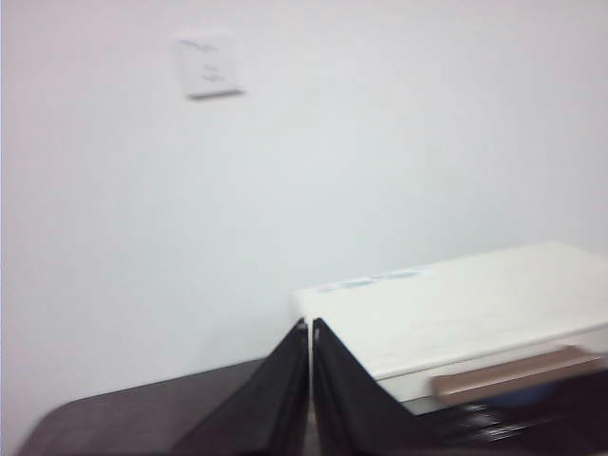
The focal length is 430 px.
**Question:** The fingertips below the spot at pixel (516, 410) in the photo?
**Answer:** no

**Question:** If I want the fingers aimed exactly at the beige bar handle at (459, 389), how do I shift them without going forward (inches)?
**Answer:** right 4.4 in, down 6.2 in

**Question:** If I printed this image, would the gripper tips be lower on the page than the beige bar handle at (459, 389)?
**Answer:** no

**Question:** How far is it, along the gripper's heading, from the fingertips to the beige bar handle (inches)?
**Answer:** about 6.3 in

